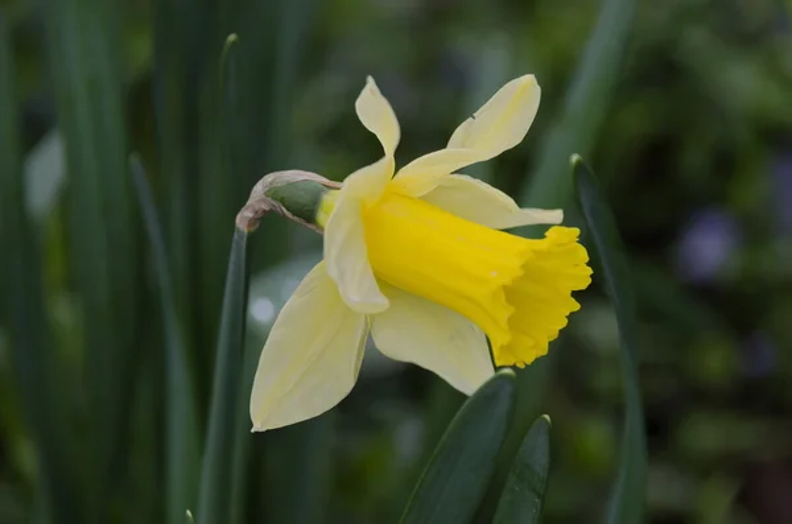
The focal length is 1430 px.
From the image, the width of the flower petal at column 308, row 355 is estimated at 0.018 metres.
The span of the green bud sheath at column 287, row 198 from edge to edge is 0.009 metres.
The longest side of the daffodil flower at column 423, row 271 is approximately 0.079 metres.
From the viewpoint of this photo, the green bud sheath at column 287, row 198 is 0.260 metres away.
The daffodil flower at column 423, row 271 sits 0.260 metres from the camera.
